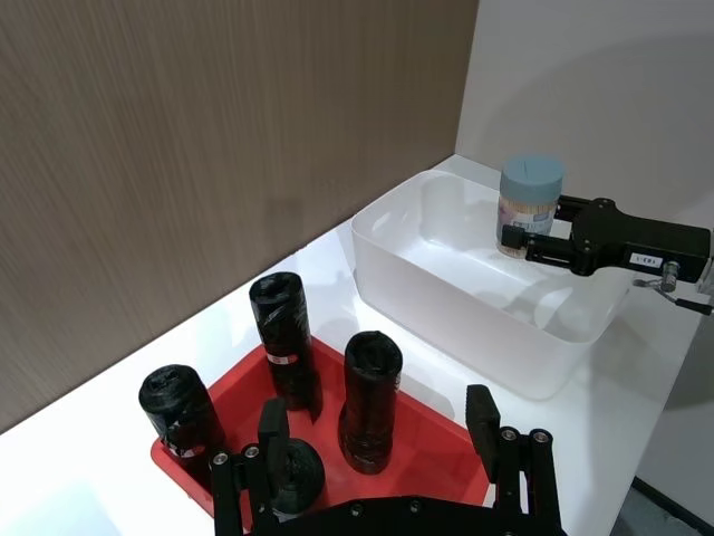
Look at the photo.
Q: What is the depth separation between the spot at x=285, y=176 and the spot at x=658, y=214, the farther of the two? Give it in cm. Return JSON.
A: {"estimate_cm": 12.4}
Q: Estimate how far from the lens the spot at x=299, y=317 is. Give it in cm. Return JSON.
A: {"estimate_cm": 38.5}
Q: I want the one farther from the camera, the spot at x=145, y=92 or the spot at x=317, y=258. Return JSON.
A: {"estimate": "spot at x=317, y=258"}
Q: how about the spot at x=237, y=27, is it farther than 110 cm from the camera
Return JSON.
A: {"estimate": false}
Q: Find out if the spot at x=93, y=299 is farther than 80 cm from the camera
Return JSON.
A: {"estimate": false}
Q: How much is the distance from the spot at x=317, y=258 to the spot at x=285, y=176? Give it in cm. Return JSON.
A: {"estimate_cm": 13.6}
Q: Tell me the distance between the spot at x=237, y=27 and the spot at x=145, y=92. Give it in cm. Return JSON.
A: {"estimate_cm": 11.5}
